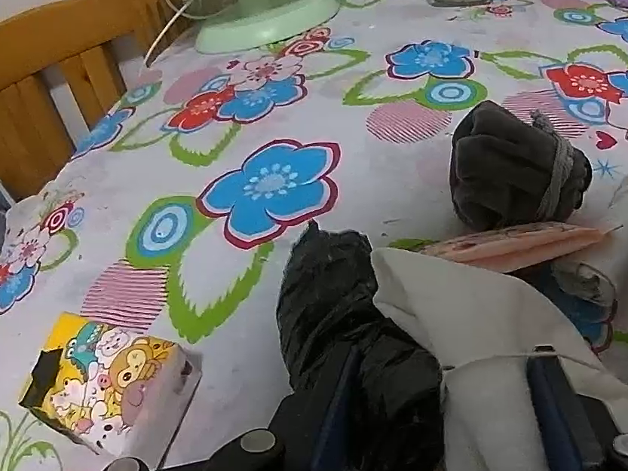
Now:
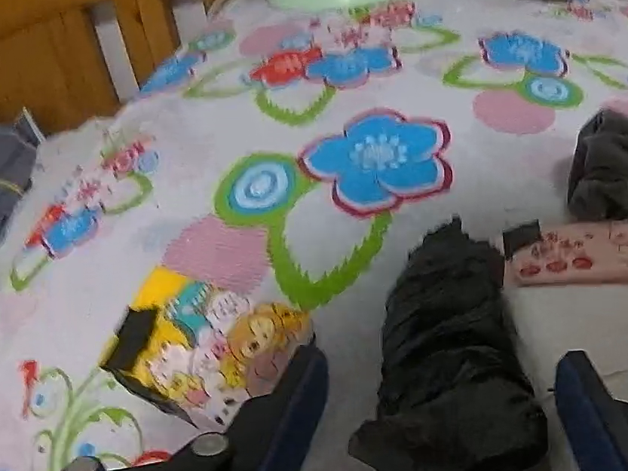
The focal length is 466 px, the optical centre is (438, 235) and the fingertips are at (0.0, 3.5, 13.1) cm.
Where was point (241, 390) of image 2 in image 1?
[117, 417]
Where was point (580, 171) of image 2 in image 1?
[454, 179]
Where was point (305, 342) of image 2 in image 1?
[177, 371]
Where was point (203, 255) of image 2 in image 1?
[113, 298]
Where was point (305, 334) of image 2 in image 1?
[175, 364]
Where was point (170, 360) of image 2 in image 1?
[69, 394]
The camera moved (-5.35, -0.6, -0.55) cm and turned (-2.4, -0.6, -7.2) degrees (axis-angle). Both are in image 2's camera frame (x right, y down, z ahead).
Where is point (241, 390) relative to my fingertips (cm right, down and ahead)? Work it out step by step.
Same point in image 1: (117, 417)
Lens distortion: too large to triangulate
Depth by eye: about 13.2 cm
Right of the camera: about -6.2 cm
Down from the camera: about 4.9 cm
Offset = (right, down, depth) - fingertips = (-6.2, 4.9, 13.2) - (0.0, 3.5, 13.1) = (-6.2, 1.4, 0.1) cm
Is that point where the fingertips would close? no
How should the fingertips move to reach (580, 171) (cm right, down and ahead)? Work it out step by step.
Same point in image 1: (454, 179)
Lens distortion: small
Without the rotation = (454, 179) rotated by (2.4, 0.6, 7.2) degrees = (467, 162)
Disparity in x = 467 - 580 = -113 px
Pixels from centre = 467 - 438 = 29 px
Depth = (focal length * move right - pixels from centre * move ahead) / disparity = (466 * (-5.35) - 29 * (-0.55)) / (-113) = (-2493.1 - (-15.95)) / (-113) = -2477.15 / (-113) = 21.9 cm
Right of the camera: about 7.0 cm
Down from the camera: about -3.1 cm
Offset = (right, down, depth) - fingertips = (7.0, -3.1, 21.9) - (0.0, 3.5, 13.1) = (7.0, -6.6, 8.8) cm
Is that point where the fingertips would close? no
